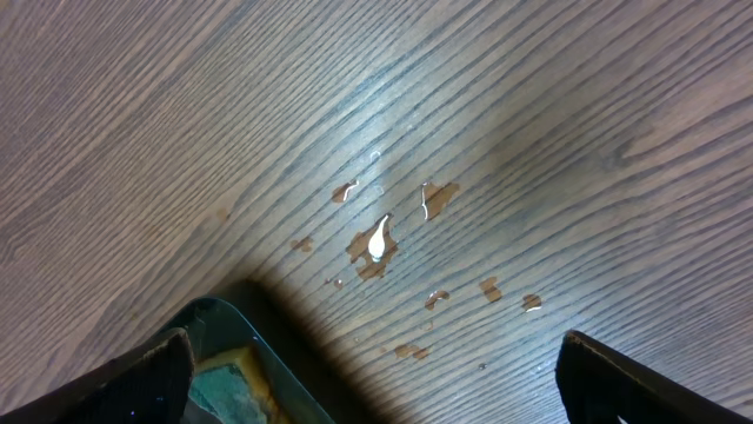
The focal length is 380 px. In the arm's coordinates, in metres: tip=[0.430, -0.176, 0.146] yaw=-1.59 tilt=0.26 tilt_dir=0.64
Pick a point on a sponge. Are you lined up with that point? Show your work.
Sponge: at (224, 377)
Going straight down, the gripper lands at: (413, 212)
Gap right in the picture ≈ -0.122 m
Gap up in the picture ≈ -0.111 m
Picture right, in the arm's axes = (cos(yaw), sin(yaw)) = (cos(-1.59), sin(-1.59)) = (-0.019, -1.000)
Picture up, in the arm's axes = (-sin(yaw), cos(yaw)) = (1.000, -0.019)
Move = gap right × picture right + gap up × picture up = -0.122 × (-0.019, -1.000) + (-0.111) × (1.000, -0.019) = (-0.109, 0.124) m
Goal = tip + move = (0.430, -0.176) + (-0.109, 0.124) = (0.321, -0.052) m
Distance to move = √((-0.109)² + 0.124²) = 0.165 m
Lined up (within 0.02 m)? 0.165 ≥ 0.02, so no
